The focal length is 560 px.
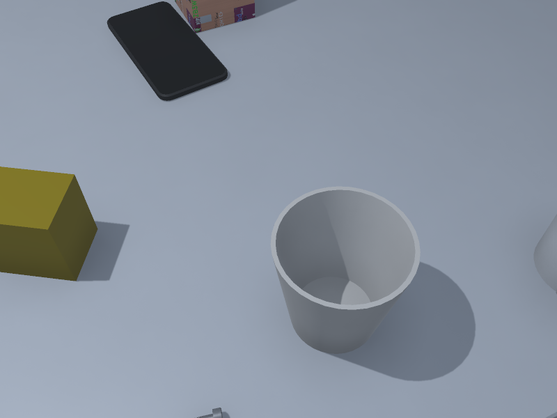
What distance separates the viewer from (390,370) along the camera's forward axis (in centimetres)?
38.3

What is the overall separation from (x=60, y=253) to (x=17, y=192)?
5.2 centimetres

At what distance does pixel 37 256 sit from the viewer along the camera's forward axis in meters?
0.404

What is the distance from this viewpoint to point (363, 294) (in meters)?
0.415

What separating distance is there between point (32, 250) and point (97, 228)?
65 millimetres

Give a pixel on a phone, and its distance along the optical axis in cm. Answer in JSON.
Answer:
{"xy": [166, 51], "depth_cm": 59.2}

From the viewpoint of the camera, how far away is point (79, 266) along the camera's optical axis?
428 millimetres

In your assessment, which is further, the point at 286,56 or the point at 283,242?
the point at 286,56

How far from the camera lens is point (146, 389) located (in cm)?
37.5

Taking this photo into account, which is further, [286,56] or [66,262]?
[286,56]

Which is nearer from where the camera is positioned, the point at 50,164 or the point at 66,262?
the point at 66,262

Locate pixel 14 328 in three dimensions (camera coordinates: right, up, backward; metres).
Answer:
(-0.191, -0.086, -0.402)

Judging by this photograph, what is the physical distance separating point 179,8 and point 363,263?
0.411 metres

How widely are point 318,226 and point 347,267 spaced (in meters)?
0.049

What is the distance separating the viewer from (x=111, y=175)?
0.493 meters

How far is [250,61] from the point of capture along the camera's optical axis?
59.5cm

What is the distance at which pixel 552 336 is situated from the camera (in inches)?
15.71

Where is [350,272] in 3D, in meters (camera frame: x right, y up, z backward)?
(0.054, -0.048, -0.417)

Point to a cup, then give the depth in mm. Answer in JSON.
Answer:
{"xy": [342, 264], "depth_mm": 414}
